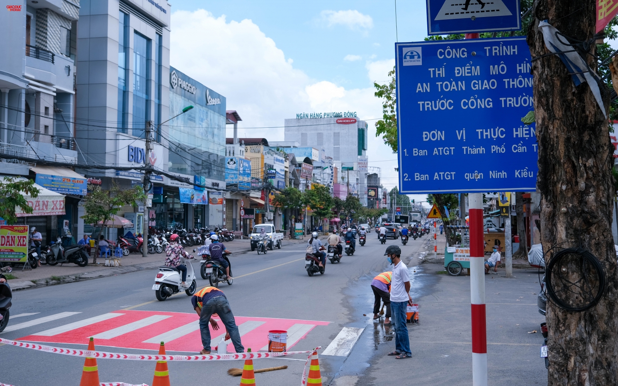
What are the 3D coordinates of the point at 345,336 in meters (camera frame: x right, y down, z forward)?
(0.69, 2.75, 9.96)

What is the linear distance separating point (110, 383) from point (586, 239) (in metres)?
5.27

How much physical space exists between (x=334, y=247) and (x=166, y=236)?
45.3 feet

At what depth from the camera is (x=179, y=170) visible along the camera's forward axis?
44.4 m

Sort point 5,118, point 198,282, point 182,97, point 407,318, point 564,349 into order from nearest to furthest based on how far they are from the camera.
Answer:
point 564,349
point 407,318
point 198,282
point 5,118
point 182,97

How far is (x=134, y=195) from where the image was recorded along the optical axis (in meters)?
25.7

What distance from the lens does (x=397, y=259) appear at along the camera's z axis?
352 inches

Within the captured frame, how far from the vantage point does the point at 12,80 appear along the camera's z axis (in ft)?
77.0

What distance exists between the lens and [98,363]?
758cm

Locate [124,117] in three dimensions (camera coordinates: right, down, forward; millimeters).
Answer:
(-12650, -5217, 35688)

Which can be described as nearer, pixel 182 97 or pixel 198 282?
pixel 198 282

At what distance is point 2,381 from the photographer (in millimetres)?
6652

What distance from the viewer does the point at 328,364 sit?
26.1ft

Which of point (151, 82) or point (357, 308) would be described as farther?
point (151, 82)

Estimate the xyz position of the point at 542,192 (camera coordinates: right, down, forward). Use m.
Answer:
(1.59, 0.00, 3.54)

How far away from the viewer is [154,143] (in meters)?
38.5

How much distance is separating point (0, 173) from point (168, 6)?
23.9 meters

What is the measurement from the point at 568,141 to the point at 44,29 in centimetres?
2977

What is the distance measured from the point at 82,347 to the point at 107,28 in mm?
29840

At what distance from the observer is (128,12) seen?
3656cm

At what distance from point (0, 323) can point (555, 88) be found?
32.5 feet

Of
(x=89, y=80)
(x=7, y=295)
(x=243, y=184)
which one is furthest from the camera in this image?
(x=243, y=184)

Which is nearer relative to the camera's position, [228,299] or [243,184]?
[228,299]
